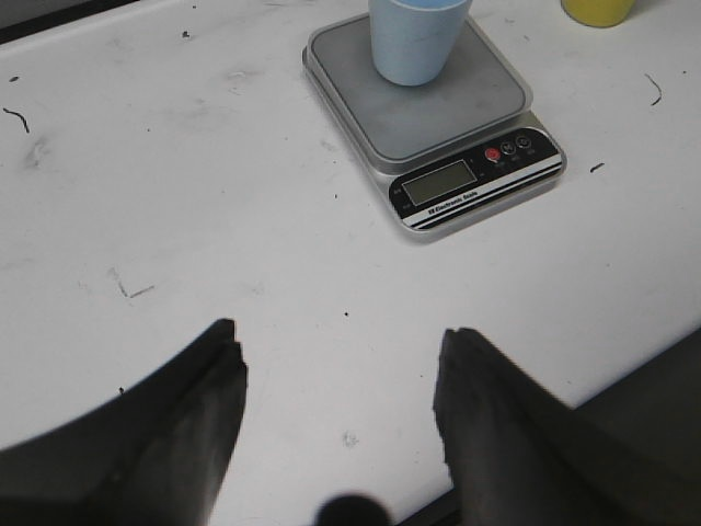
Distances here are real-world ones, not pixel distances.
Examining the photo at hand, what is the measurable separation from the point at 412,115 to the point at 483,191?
0.257ft

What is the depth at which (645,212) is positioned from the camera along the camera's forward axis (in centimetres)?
42.1

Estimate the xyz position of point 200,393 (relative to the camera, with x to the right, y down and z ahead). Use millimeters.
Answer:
(-26, 26, 92)

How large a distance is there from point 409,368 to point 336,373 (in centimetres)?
4.8

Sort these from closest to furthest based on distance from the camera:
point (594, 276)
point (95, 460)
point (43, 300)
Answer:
point (95, 460)
point (43, 300)
point (594, 276)

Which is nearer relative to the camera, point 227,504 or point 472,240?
point 227,504

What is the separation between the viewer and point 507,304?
0.38 metres

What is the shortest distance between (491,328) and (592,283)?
8.5 cm

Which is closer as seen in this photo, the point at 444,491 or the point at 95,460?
the point at 95,460

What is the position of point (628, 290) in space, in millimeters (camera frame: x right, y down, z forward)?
(199, 38, 390)

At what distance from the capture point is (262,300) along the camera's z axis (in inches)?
14.77

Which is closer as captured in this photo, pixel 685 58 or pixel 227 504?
pixel 227 504

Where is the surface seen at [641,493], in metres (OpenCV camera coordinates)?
(0.035, 0.030, 0.065)

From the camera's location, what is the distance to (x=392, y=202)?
39.1 centimetres

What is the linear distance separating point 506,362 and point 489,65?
382 mm

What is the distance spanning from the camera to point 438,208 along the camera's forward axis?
39.1 cm

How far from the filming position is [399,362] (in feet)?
1.18

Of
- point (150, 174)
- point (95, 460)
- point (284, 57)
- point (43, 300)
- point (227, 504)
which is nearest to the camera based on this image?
point (95, 460)

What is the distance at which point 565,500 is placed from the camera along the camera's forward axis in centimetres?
7.0

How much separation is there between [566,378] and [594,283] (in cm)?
7.6

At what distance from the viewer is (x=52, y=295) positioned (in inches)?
14.61

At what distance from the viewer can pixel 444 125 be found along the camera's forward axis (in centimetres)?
40.6

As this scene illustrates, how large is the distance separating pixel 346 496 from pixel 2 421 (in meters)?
0.22
